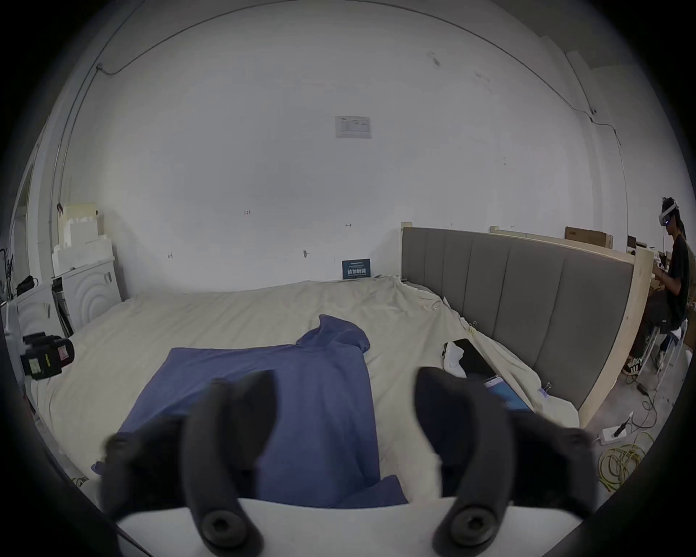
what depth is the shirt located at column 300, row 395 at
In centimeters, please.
39 cm
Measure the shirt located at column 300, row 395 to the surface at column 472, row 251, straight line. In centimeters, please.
61 cm
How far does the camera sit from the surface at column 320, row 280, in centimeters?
128 cm
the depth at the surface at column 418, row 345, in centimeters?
52 cm
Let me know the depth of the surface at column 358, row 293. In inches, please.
38 in
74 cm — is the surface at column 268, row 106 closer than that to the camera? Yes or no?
no
